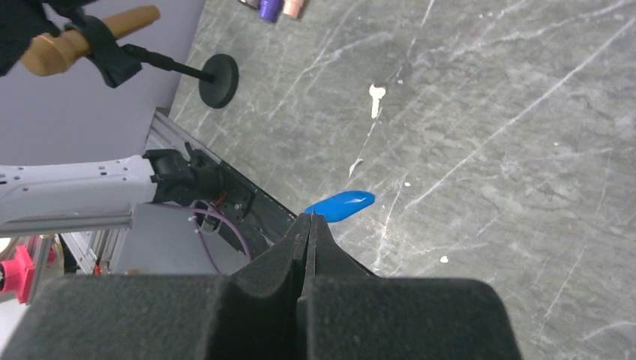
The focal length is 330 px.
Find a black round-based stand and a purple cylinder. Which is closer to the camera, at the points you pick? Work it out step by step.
Black round-based stand: at (217, 90), depth ≈ 64.9 cm
Purple cylinder: at (268, 15), depth ≈ 57.4 cm
Compare the depths: 57.4 < 64.9
Answer: purple cylinder
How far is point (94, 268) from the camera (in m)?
0.940
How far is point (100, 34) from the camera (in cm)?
46.7
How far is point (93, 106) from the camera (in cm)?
69.0
